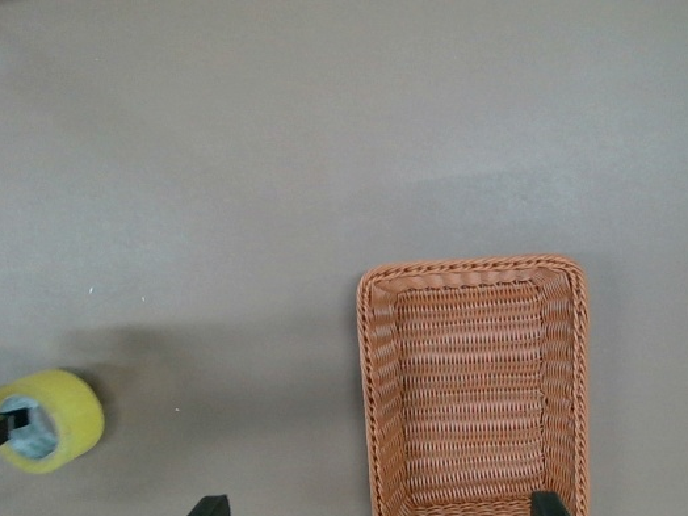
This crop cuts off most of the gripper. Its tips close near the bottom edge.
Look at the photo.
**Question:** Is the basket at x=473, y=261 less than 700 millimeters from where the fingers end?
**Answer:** Yep.

